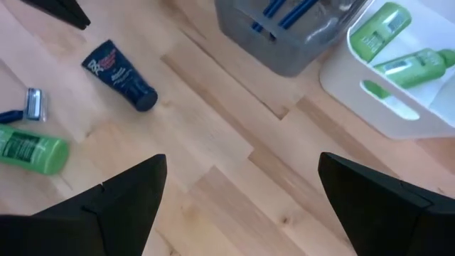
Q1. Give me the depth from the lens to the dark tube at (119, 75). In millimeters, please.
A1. 252 millimeters

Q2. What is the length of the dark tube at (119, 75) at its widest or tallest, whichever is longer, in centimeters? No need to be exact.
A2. 9 centimeters

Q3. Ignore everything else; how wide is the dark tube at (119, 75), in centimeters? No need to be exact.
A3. 3 centimeters

